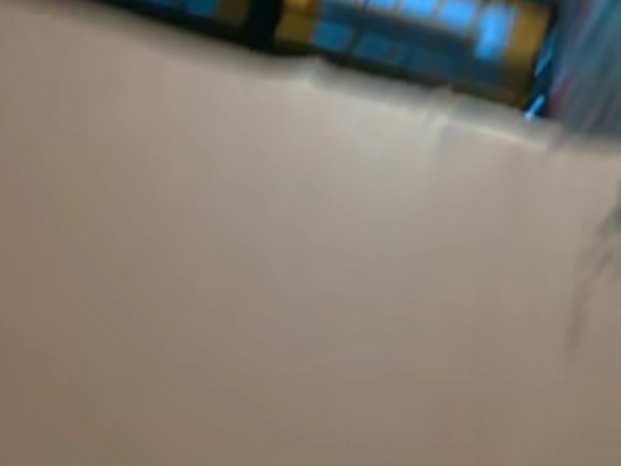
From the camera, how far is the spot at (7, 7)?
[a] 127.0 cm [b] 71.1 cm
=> b
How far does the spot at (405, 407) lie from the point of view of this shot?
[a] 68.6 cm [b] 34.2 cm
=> a
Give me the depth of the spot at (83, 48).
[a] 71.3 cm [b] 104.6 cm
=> a
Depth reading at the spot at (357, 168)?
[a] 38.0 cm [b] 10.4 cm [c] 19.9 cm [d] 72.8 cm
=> d
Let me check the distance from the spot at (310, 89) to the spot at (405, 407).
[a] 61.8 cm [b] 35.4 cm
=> b
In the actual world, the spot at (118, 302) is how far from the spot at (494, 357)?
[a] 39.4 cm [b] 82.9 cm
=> a
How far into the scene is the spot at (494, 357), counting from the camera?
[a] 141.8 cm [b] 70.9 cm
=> b
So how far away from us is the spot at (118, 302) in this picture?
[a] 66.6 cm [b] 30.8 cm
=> a
